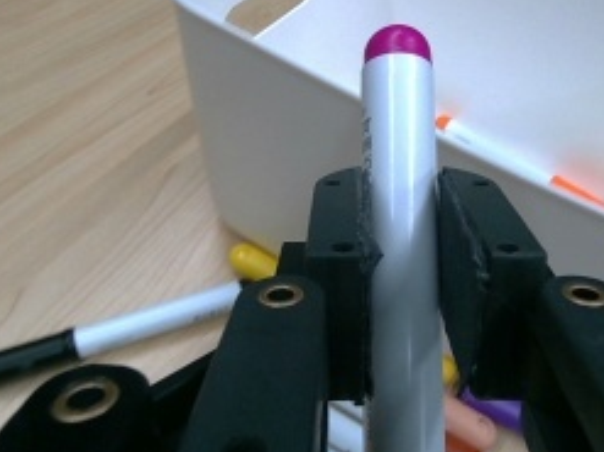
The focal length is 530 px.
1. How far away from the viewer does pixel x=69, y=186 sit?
~34.0 centimetres
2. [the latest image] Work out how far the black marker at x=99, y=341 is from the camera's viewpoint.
~26.5 centimetres
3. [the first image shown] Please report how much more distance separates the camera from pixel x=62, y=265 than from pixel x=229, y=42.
~11.2 centimetres
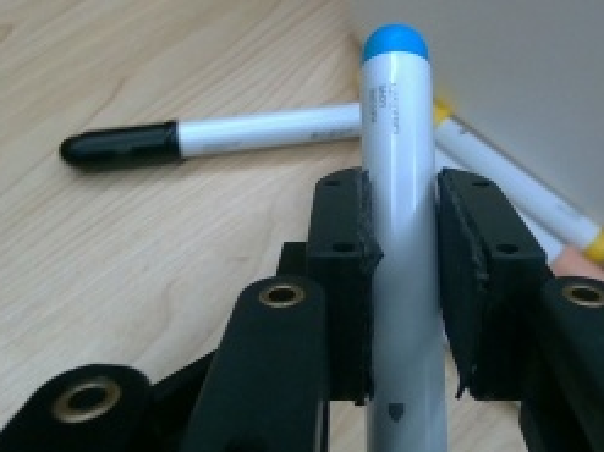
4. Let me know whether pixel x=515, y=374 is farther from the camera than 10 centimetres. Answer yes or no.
No
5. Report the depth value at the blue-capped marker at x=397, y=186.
~10.9 centimetres
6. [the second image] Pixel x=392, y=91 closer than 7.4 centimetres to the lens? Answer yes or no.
No
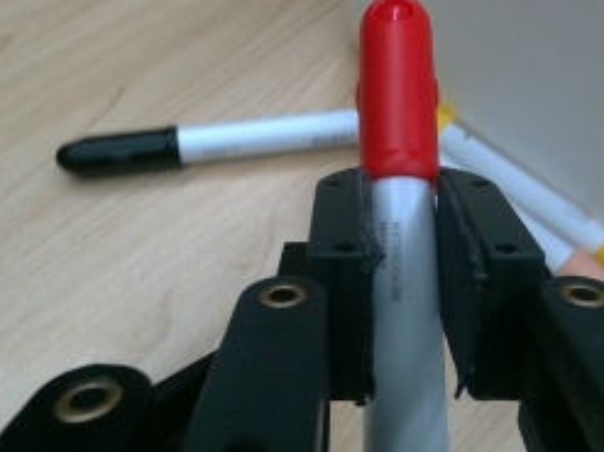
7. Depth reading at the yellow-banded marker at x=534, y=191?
~20.8 centimetres
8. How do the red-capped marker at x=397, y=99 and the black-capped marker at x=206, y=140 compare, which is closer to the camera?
The red-capped marker
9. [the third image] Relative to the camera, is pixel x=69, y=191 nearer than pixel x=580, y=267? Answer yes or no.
No
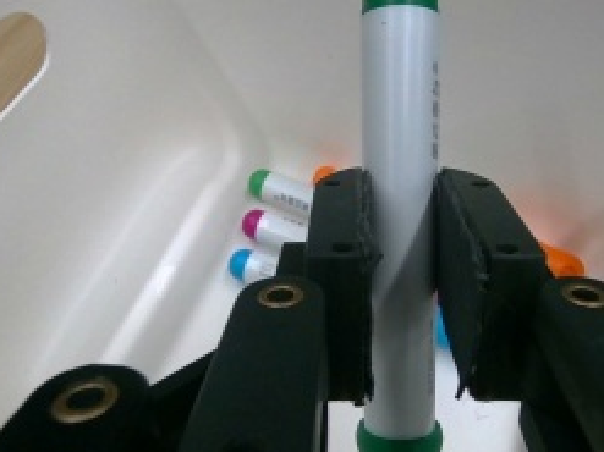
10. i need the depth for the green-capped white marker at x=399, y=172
~10.3 centimetres
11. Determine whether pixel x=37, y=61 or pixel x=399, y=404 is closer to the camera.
Pixel x=399, y=404
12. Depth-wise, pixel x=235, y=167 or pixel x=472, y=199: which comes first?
Pixel x=472, y=199
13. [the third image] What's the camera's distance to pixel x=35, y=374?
~18.8 centimetres
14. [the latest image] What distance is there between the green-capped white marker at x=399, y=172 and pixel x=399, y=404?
~4.7 centimetres
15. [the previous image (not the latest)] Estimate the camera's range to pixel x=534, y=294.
~7.7 centimetres
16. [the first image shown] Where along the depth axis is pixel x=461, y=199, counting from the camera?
~9.7 centimetres
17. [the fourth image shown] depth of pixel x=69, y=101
~21.8 centimetres
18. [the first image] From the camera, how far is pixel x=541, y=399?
~7.5 centimetres
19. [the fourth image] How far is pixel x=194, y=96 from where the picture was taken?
~25.9 centimetres
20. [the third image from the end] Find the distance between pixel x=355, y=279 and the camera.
~8.4 centimetres
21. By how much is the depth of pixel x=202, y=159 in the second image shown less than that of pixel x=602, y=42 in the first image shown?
3.8 centimetres
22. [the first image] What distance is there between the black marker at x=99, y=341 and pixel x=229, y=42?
~15.6 centimetres
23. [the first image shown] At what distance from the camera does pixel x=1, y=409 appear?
~26.0 centimetres
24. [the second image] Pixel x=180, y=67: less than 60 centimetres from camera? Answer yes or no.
Yes
